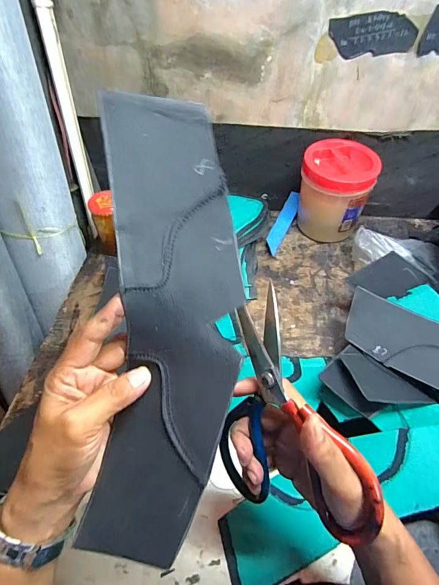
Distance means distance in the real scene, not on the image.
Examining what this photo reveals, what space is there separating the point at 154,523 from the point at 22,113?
499mm

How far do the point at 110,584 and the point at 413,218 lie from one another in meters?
0.746

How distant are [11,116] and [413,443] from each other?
629 mm

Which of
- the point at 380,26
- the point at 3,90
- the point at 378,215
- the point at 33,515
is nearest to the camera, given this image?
the point at 33,515

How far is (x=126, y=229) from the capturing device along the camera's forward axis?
24.9cm

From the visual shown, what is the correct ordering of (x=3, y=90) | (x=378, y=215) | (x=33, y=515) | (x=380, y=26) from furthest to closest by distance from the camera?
(x=378, y=215), (x=380, y=26), (x=3, y=90), (x=33, y=515)

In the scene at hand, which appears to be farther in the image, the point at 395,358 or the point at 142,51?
the point at 142,51

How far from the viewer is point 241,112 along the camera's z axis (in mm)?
635

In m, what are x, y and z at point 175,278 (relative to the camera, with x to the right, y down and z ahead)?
(-0.031, -0.010, 0.252)

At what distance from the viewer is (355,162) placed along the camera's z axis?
592 mm

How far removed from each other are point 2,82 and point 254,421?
49.1 centimetres

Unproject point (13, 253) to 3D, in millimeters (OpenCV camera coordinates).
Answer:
(-342, -65, 589)

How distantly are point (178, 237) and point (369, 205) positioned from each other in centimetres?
58.5

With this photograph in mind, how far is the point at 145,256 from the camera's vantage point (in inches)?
9.89

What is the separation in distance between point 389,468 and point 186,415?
0.889 feet

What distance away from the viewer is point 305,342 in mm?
536

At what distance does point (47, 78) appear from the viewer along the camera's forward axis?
547 millimetres

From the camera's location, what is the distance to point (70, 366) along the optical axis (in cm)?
24.4

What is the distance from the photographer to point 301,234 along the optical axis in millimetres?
679

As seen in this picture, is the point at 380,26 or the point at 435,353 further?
the point at 380,26

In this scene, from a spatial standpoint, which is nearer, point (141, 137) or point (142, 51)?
point (141, 137)

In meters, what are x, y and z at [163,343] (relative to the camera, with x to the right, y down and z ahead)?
(-0.040, 0.037, 0.256)

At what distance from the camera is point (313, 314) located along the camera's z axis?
22.29 inches
